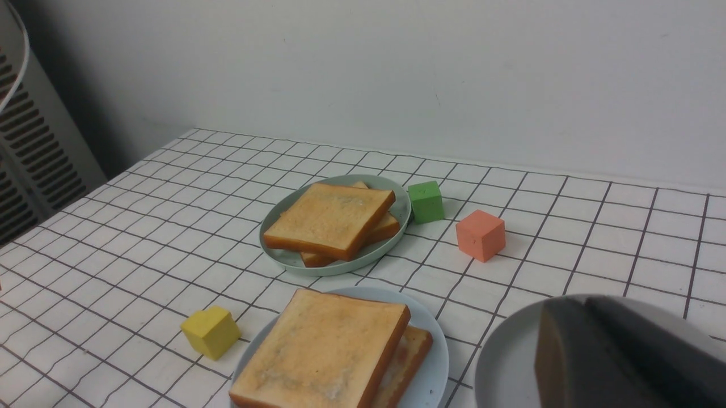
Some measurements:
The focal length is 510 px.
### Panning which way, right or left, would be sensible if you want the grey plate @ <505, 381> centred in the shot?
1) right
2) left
1

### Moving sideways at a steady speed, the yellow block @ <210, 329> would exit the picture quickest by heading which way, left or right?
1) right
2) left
2

